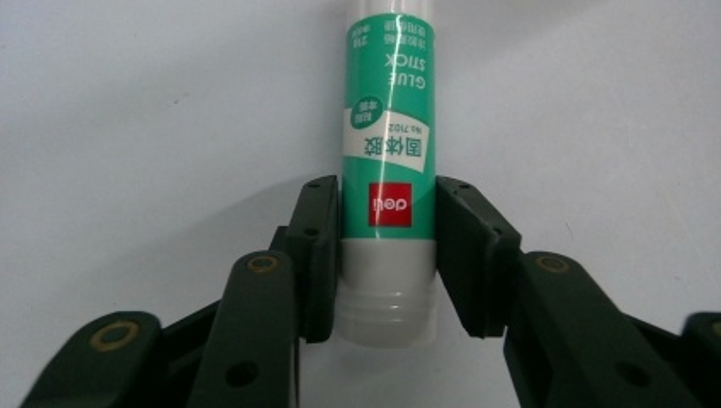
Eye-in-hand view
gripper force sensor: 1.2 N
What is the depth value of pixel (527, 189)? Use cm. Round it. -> 12 centimetres
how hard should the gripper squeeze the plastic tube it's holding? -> firmly, but without crushing it
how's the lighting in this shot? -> it's a bit dim and flat, with soft shadows on the pale surface.
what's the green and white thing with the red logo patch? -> it's a deli glue stick.
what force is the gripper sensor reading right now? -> the gripper force sensor reads 1.2 N.
